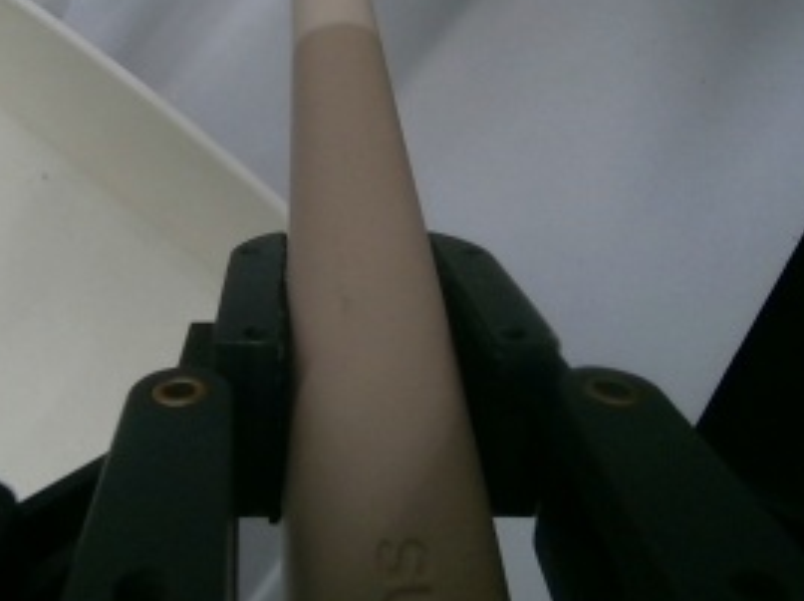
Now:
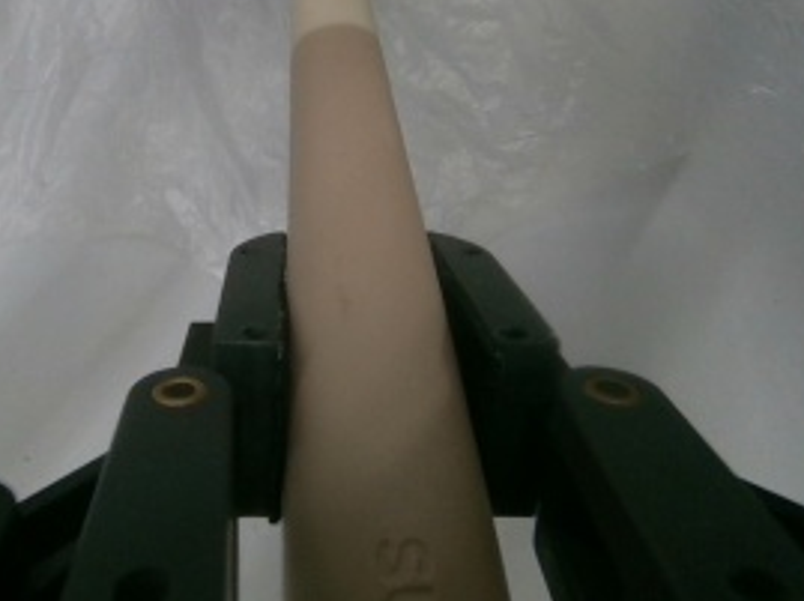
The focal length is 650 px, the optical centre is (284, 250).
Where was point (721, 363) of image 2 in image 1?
out of view
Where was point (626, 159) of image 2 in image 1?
out of view
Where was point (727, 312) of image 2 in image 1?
out of view
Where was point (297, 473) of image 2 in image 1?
on the gripper
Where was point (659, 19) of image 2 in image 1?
out of view
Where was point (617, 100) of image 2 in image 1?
out of view
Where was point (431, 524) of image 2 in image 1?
on the gripper
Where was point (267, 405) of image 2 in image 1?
on the gripper
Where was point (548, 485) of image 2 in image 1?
on the gripper
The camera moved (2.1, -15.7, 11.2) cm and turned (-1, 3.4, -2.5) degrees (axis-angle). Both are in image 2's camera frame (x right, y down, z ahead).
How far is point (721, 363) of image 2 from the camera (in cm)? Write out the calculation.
Match in image 1: out of view, so can't triangulate
Estimated depth ≈ 17.1 cm
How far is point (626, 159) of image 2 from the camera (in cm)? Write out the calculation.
Match in image 1: out of view, so can't triangulate
Estimated depth ≈ 19.0 cm
